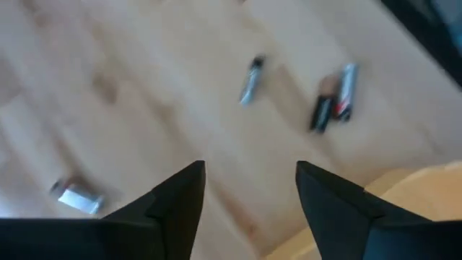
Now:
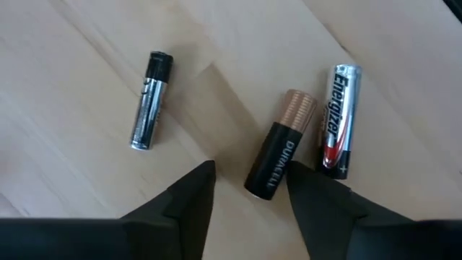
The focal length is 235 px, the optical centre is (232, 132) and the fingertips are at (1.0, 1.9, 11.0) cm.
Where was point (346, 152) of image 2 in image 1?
[349, 104]
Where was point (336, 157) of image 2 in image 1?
[343, 107]
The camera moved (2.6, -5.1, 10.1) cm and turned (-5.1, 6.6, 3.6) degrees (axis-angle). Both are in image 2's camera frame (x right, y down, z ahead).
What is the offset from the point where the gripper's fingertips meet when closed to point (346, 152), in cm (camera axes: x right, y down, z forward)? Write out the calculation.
In image 1: (349, 104)
Lens distortion: small
With the camera's turn undone = (349, 104) rotated by (5.1, -6.6, -3.6) degrees = (316, 78)
Shift in y = 78 - 152 = -74 px
Pixels from centre = 78 - 132 = -54 px
Depth = (focal length × move down - pixels from centre × move ahead) / shift = (235 × (-5.1) - (-54) × 10.1) / (-74) = (-1198.5 - (-545.4)) / (-74) = -653.1 / (-74) = 8.8 cm
Right of the camera = (x - centre x) × depth / focal length = (346 - 232) × 8.8 / 235 = 4.3 cm
Down from the camera = (y - centre y) × depth / focal length = (152 - 132) × 8.8 / 235 = 0.7 cm
From the fingertips = (right, down, depth) - fingertips = (4.3, 0.7, 8.8) - (1.0, 1.9, 11.0) = (3.3, -1.2, -2.2) cm
Would the fingertips close on that exact spot? maybe
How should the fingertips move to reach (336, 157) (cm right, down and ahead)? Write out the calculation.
In image 1: (343, 107)
Lens distortion: small
With the camera's turn undone = (343, 107) rotated by (5.1, -6.6, -3.6) degrees = (310, 81)
Shift in y = 81 - 157 = -76 px
Pixels from centre = 81 - 132 = -51 px
Depth = (focal length × move down - pixels from centre × move ahead) / shift = (235 × (-5.1) - (-51) × 10.1) / (-76) = (-1198.5 - (-515.1)) / (-76) = -683.4 / (-76) = 9.0 cm
Right of the camera = (x - centre x) × depth / focal length = (336 - 232) × 9.0 / 235 = 4.0 cm
Down from the camera = (y - centre y) × depth / focal length = (157 - 132) × 9.0 / 235 = 1.0 cm
From the fingertips = (right, down, depth) - fingertips = (4.0, 1.0, 9.0) - (1.0, 1.9, 11.0) = (3.0, -0.9, -2.0) cm
Would the fingertips close on that exact spot? maybe
